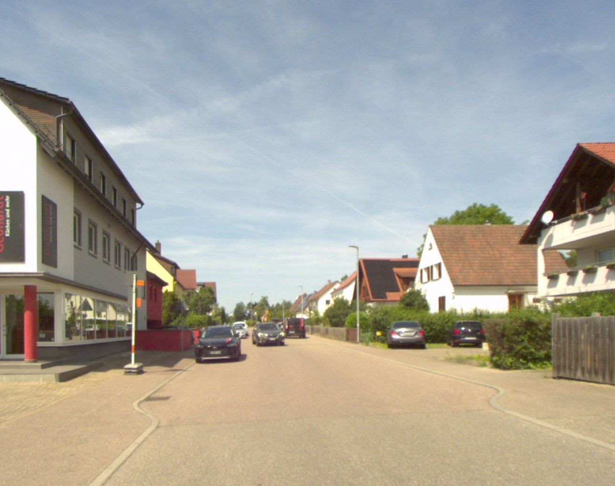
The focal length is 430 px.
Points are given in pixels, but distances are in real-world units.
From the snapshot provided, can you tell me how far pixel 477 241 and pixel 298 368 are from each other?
2650 cm

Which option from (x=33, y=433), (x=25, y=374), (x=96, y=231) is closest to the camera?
(x=33, y=433)

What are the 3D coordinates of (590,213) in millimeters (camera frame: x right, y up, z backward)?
(15279, 1255, -26704)

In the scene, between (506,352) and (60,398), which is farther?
(506,352)

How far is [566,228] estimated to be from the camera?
2539cm

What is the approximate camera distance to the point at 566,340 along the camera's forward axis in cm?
990

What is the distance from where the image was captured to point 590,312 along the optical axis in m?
11.9

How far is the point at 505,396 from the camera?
8808mm

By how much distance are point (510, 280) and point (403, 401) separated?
1108 inches

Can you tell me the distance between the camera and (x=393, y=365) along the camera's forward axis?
15.6 metres

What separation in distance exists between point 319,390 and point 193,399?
3.07 meters

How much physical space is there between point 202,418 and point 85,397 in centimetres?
378

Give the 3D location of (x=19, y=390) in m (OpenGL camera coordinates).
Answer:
(-7.28, -3.63, -9.55)

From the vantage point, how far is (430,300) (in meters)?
37.1

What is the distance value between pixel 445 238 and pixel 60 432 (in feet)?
113

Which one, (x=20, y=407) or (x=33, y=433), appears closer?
(x=33, y=433)

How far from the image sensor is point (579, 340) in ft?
31.1

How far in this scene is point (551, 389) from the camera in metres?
9.57

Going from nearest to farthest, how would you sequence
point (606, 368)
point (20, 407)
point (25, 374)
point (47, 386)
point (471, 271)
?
1. point (20, 407)
2. point (606, 368)
3. point (47, 386)
4. point (25, 374)
5. point (471, 271)

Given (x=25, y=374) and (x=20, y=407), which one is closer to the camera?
(x=20, y=407)

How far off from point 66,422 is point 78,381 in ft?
16.9

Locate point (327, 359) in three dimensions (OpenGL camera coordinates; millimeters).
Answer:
(833, -5128, -18595)

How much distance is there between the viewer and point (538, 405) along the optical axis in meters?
7.84
